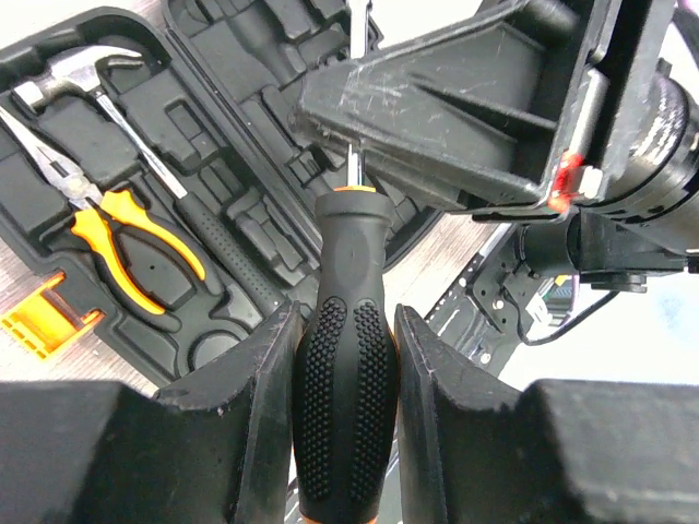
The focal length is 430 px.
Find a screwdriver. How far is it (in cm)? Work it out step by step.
Pixel: (345, 362)
Opposite edges: (304, 334), (391, 337)
Size in pixels = √((391 - 304)² + (337 - 334)²) = 87 px
Physical size ≈ 2.5 cm
Distance = focal length × physical size / size in pixels = 430 × 2.5 / 87 = 12.4 cm
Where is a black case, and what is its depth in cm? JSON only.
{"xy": [210, 100], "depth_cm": 28.4}
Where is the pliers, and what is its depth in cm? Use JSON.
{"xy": [59, 169], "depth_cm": 25.0}
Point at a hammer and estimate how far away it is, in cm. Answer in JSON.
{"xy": [71, 73], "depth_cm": 25.3}
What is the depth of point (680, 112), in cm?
16.4
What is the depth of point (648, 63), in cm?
13.9
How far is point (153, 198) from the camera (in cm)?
28.2
